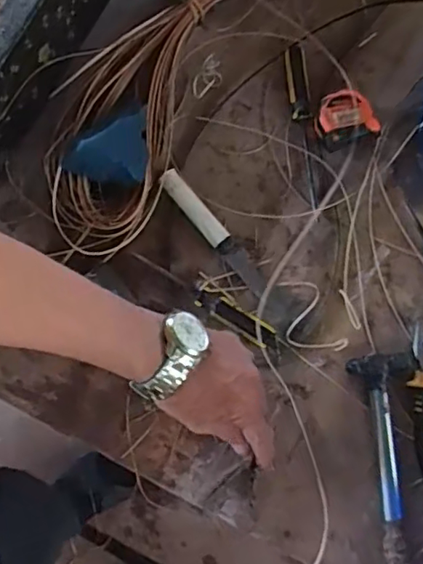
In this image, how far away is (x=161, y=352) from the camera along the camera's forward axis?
0.45m

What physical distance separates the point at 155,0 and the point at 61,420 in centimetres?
50.7

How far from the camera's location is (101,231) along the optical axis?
58.8cm

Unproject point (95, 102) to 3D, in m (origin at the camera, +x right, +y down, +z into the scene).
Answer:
(-0.123, -0.191, 0.597)

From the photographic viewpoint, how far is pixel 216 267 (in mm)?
592

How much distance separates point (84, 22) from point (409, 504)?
59.3 cm

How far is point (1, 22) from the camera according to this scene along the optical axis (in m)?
0.53

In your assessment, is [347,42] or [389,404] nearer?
[389,404]

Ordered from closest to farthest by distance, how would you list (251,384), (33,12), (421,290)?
1. (251,384)
2. (33,12)
3. (421,290)

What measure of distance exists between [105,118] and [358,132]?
0.27 metres

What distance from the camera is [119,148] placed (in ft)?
1.83

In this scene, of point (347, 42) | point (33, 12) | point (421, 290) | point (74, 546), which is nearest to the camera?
point (33, 12)

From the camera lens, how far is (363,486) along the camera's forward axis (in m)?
0.56

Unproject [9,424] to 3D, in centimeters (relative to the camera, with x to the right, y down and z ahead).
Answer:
(-42.5, 30.0, 121.6)

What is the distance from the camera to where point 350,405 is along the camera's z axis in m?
0.57

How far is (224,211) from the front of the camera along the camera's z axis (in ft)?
1.99

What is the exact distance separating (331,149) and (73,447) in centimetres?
89.2

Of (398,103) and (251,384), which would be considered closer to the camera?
(251,384)

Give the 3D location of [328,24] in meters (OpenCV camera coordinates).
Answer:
(0.136, -0.301, 0.654)

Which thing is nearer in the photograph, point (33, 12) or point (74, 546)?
point (33, 12)

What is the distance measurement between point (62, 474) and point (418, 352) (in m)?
0.84

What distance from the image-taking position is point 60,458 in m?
1.20

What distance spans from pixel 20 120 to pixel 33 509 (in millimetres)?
450
